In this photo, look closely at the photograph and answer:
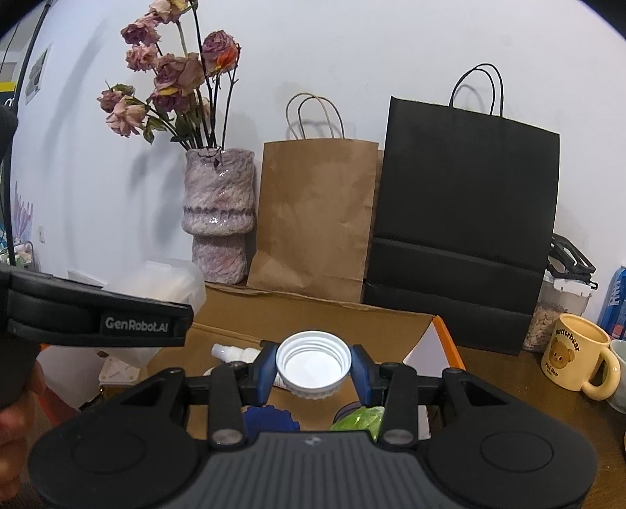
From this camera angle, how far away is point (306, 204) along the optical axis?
0.452 metres

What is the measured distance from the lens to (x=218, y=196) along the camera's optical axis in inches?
17.39

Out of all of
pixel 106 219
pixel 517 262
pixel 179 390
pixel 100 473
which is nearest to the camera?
pixel 100 473

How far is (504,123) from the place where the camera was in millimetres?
283

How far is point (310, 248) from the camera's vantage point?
18.08 inches

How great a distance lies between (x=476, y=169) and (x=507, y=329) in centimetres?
22.6

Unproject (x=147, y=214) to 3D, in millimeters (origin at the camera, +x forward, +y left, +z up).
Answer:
(665, 444, 180)

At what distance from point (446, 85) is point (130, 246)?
0.869 metres

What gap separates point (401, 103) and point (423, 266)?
227mm

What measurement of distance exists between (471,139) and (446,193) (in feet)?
0.279

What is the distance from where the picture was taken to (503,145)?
0.292 m

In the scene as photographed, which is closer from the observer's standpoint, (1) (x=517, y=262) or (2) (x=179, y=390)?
(2) (x=179, y=390)

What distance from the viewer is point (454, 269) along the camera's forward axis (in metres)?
0.357

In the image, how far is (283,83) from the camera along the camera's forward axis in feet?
1.514

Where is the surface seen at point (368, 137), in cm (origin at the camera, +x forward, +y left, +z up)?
(44.7, -9.2, 24.8)

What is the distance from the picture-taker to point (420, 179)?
0.346m

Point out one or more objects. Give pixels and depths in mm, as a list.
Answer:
- clip-lid jar [555, 313]: 324 mm

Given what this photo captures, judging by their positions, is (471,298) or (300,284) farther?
(300,284)
